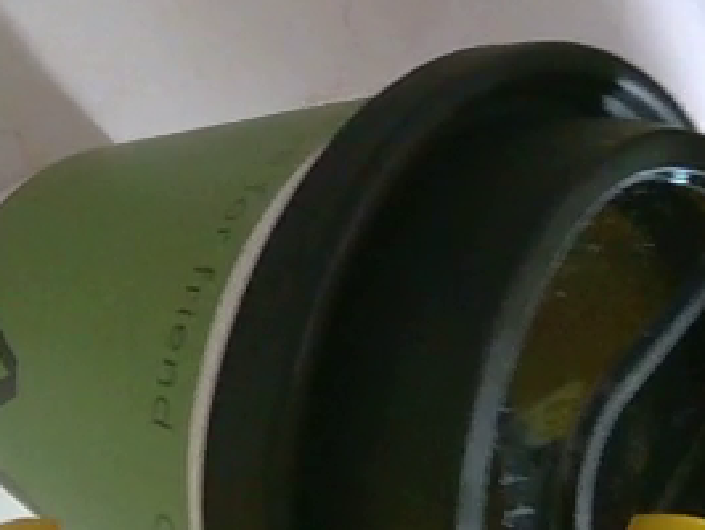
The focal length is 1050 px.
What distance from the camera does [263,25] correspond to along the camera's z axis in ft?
0.727

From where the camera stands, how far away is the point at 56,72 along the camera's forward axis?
18.9 centimetres

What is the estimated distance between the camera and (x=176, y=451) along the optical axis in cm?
10.1

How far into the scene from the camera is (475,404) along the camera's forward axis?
0.086 meters

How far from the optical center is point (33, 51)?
0.185 meters

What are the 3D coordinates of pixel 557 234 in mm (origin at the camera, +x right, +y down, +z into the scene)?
(18, -3, 90)

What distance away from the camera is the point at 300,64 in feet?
0.754

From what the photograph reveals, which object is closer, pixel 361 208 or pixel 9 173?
pixel 361 208

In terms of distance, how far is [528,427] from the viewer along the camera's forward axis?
97 millimetres

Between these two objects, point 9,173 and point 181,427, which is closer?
point 181,427

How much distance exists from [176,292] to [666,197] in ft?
0.164

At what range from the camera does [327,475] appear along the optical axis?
93mm

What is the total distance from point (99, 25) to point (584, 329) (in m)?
0.127

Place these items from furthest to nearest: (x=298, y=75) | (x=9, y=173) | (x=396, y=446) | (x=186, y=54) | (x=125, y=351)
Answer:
(x=298, y=75)
(x=186, y=54)
(x=9, y=173)
(x=125, y=351)
(x=396, y=446)

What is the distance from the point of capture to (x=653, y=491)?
114 mm

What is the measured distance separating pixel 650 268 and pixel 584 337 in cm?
1.2

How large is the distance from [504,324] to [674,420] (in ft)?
0.129

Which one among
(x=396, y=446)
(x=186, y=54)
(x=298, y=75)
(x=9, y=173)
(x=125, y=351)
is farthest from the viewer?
(x=298, y=75)

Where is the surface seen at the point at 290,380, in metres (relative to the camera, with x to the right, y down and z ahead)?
(-0.005, 0.010, 0.091)

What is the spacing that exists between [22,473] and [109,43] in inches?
3.49

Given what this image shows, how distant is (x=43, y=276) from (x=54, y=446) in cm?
2.1

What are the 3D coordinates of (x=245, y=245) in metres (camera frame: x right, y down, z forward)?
(-0.010, -0.002, 0.098)

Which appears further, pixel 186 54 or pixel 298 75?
pixel 298 75
